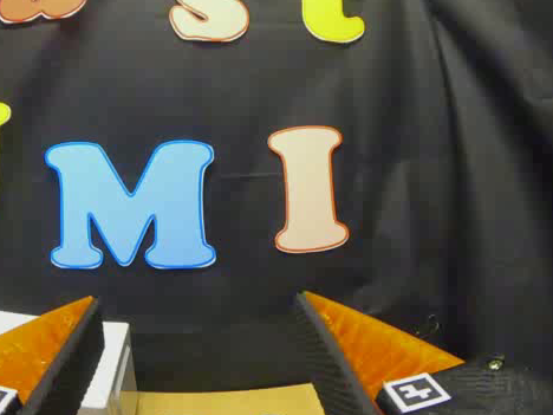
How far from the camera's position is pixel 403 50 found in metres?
0.873

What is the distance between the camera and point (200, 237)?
0.769 metres

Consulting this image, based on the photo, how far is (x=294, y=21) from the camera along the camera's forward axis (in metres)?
0.810

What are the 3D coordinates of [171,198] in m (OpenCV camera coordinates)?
(-0.211, -0.019, 0.751)

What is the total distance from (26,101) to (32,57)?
0.369ft

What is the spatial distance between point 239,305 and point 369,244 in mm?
330

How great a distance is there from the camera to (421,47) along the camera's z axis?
86.1 cm

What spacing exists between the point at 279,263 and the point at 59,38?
741 millimetres

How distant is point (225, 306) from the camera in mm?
788

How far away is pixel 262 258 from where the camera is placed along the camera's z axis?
0.806 metres

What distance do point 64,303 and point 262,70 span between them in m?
0.726

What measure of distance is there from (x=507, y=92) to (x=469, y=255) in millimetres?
420

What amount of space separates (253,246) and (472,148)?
564 mm

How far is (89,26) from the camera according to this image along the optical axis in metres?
0.673

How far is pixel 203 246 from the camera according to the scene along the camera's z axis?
0.772 meters

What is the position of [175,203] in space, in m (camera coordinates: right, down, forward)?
(-0.204, -0.006, 0.753)

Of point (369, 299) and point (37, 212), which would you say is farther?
point (369, 299)

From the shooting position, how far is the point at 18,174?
644 millimetres

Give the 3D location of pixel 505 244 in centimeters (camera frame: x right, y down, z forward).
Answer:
(51.5, 11.6, 73.6)

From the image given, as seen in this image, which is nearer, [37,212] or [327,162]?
[37,212]

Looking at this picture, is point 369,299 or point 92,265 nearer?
point 92,265
